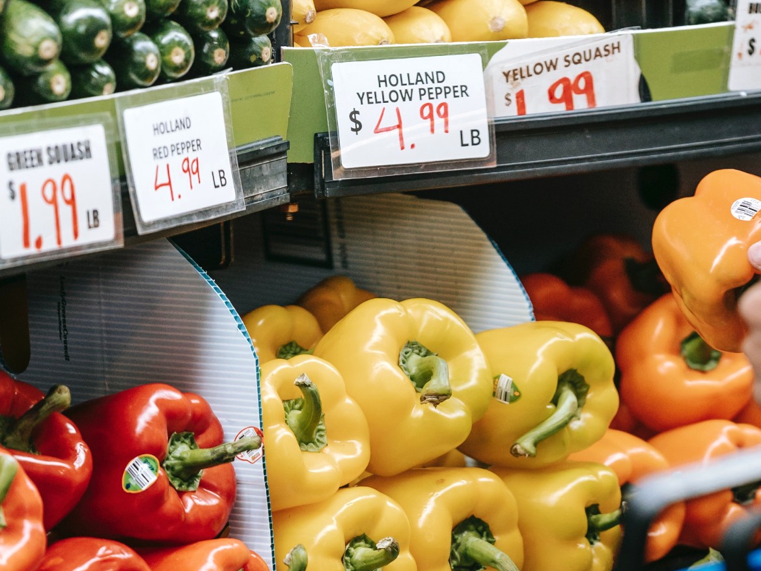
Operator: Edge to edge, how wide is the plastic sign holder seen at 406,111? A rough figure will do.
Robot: Somewhere near 3 inches.
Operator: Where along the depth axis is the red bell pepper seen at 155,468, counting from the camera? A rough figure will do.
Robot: About 39 inches.
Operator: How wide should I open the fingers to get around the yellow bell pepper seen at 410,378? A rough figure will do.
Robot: Best guess: 4 inches.
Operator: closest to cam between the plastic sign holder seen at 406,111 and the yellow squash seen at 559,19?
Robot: The plastic sign holder is closer to the camera.
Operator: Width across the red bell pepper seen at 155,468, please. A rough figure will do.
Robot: Something like 3 inches.
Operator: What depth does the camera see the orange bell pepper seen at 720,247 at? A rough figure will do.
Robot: Approximately 40 inches.
